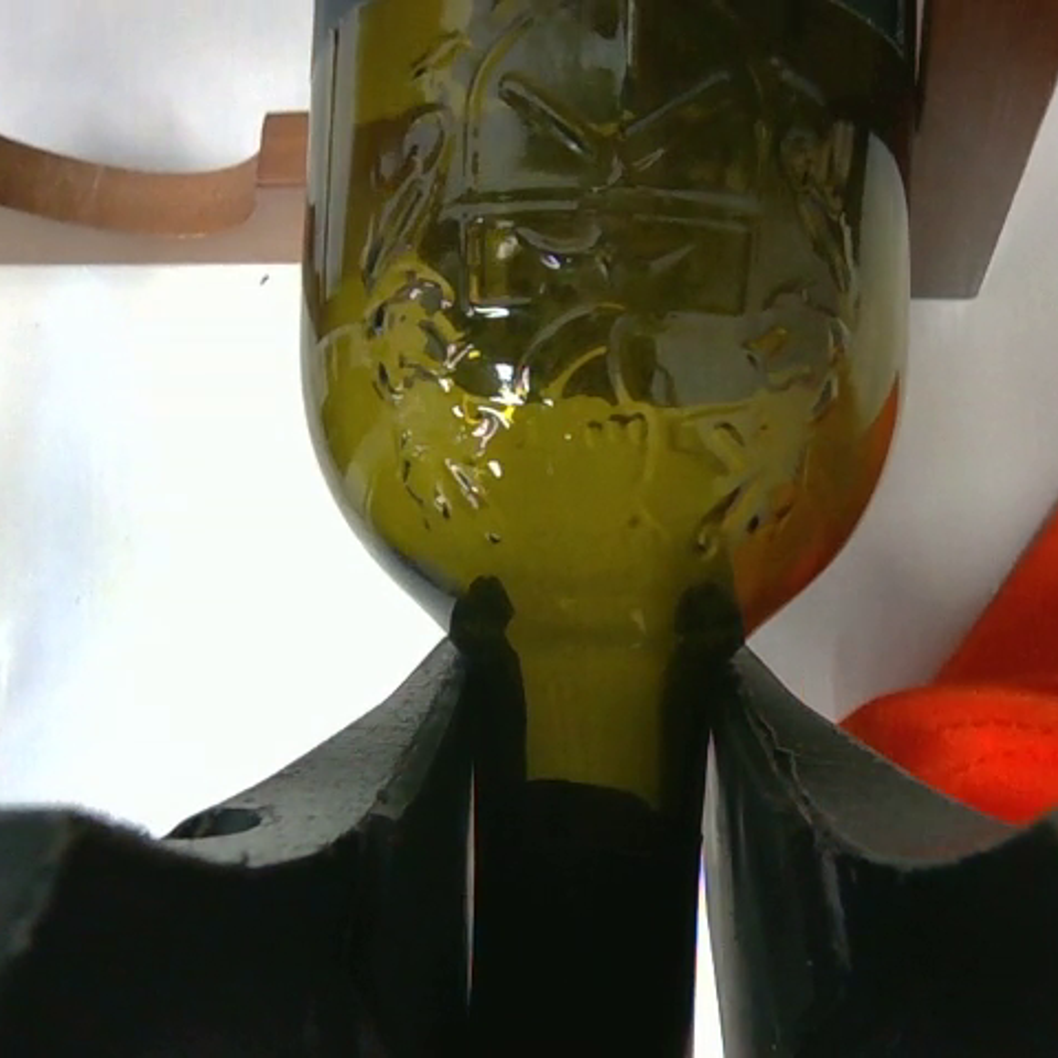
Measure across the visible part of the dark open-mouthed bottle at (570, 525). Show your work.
Physical span ≈ 5.5 cm
Endpoints: (354, 522), (850, 529)
Apparent span = √((850 - 354)² + (529 - 522)²) = 496 px
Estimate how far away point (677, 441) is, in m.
0.09
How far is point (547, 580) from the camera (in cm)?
9.9
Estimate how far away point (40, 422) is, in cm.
23.9
